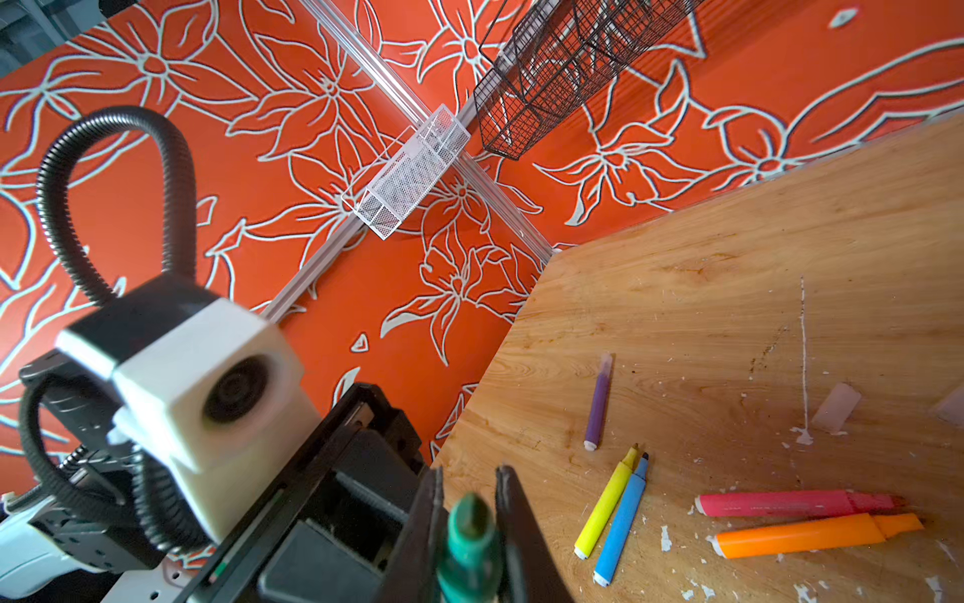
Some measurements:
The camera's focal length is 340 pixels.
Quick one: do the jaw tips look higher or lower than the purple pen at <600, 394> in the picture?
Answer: In the picture, the jaw tips appear lower than the purple pen at <600, 394>.
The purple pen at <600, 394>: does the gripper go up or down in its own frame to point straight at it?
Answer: To aim directly at the purple pen at <600, 394>, the end effector must shift, in its own frame, down.
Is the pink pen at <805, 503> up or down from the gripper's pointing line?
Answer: For pointing at the pink pen at <805, 503>, the required vertical shift in the gripper frame is down.
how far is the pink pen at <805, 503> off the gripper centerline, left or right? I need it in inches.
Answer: That's 9.6 in to the right.
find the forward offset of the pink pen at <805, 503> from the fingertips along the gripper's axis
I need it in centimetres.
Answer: Estimated 8.9 cm.
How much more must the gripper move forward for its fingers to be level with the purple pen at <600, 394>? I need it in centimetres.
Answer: 28.7 cm.
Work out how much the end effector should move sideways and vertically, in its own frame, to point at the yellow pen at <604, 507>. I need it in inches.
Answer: Move 5.6 in to the right and 10.2 in down.
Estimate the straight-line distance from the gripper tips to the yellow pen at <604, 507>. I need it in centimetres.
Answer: About 33.6 cm straight-line.
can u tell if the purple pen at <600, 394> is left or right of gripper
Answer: It's right for the purple pen at <600, 394>.
